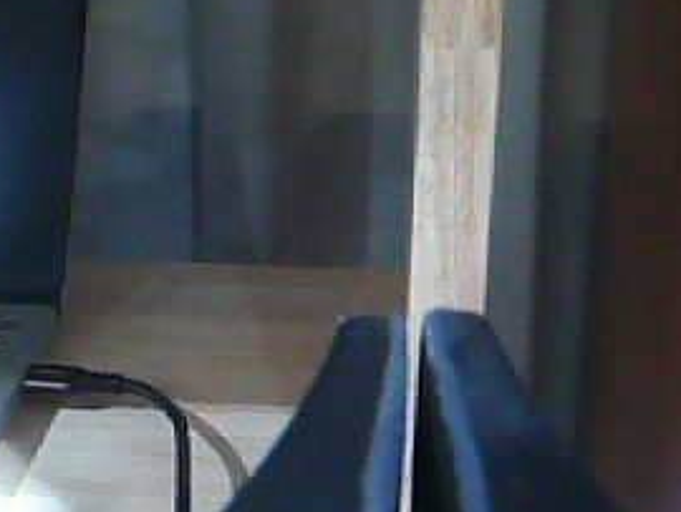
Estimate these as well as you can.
As for point (x=493, y=382) and point (x=177, y=296), the farther away is point (x=177, y=296).
As for point (x=89, y=74) and point (x=467, y=447), the farther away is point (x=89, y=74).
As for point (x=435, y=195) and point (x=308, y=414), the farther away is point (x=435, y=195).
Straight-line distance, point (x=89, y=74) to point (x=308, y=414): 59.4cm.
The actual distance between point (x=44, y=11) and point (x=467, y=447) is close to 49.8cm.
The distance from the camera to point (x=44, y=11) comes out to 55.5cm.
